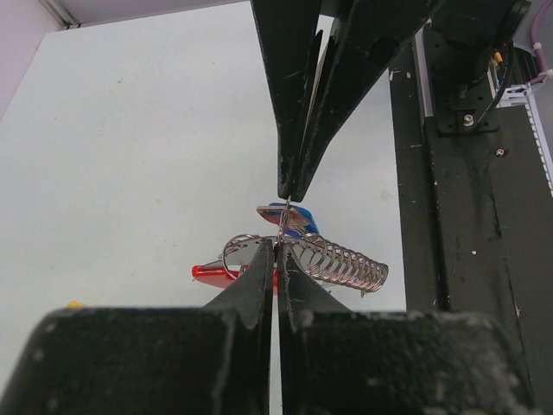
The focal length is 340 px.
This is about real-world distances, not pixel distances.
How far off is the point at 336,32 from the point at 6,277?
0.574m

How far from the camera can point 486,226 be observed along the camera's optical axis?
1.217ft

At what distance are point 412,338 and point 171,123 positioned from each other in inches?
21.88

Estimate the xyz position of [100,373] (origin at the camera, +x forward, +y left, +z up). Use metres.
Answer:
(0.031, 0.017, -0.015)

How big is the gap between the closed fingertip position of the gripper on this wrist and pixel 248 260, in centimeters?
2.4

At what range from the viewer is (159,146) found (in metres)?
0.520

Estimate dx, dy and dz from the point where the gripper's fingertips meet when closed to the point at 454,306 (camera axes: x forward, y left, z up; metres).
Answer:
(0.196, -0.182, -0.082)

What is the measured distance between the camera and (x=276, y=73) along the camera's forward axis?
3.97 inches

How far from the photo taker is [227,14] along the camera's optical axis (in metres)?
0.622

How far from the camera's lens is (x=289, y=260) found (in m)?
0.120

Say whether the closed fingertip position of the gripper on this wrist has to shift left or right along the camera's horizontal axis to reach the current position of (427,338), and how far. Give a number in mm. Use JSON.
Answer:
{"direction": "right", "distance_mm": 16}

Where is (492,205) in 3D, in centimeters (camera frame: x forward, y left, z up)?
(37.9, -24.1, 0.5)

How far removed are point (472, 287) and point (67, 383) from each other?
0.392 m

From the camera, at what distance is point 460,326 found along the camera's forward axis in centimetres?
3.4

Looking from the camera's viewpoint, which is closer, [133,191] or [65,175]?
[133,191]

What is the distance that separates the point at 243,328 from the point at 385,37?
0.265ft

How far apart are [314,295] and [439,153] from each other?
39.3 cm

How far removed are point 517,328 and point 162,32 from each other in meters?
0.715

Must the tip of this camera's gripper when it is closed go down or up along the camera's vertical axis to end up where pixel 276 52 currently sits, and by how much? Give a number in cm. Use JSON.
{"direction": "up", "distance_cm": 6.2}

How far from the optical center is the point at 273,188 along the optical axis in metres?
0.448

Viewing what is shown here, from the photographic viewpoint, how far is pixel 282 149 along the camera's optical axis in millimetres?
127

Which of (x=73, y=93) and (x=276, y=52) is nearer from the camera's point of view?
(x=276, y=52)

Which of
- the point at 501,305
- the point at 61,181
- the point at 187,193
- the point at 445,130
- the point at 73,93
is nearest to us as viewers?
the point at 501,305

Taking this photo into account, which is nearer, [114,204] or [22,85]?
[114,204]

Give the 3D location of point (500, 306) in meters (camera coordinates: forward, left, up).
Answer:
(0.336, -0.223, -0.097)

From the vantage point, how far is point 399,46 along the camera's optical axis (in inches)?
3.52

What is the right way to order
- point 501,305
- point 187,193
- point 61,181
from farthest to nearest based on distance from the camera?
point 61,181, point 187,193, point 501,305
